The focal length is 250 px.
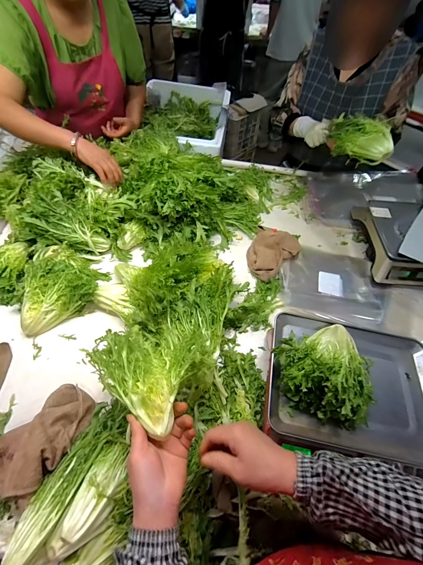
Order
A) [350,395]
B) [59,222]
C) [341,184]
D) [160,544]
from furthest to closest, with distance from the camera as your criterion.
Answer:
[341,184] > [59,222] > [350,395] > [160,544]

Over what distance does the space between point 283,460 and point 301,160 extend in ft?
3.352

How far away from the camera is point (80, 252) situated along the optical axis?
748 millimetres

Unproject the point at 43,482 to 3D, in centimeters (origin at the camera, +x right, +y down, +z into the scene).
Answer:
(-27.9, 33.2, 41.9)

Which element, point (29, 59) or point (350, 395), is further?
point (29, 59)

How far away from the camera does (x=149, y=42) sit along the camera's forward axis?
80.35 inches

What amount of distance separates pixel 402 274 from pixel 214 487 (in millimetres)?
719

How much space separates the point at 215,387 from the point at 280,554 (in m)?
0.278

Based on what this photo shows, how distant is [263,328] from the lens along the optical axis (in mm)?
662

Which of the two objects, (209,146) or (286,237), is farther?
(209,146)

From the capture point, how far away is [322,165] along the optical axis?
38.39 inches

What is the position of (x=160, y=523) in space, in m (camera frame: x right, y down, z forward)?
(-0.063, 0.298, 0.312)

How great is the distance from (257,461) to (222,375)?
0.836 ft

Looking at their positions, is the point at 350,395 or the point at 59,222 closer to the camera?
the point at 350,395

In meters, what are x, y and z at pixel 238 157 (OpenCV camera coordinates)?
(0.215, -0.990, 2.002)

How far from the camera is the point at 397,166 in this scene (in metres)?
1.714

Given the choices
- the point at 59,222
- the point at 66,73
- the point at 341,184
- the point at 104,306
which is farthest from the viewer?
the point at 341,184

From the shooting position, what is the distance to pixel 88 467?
42.8 centimetres

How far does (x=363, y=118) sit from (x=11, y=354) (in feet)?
3.498

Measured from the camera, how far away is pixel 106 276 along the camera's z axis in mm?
721

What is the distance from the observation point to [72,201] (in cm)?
72.8

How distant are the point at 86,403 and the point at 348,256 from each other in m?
0.831

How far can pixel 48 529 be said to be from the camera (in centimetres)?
36.8
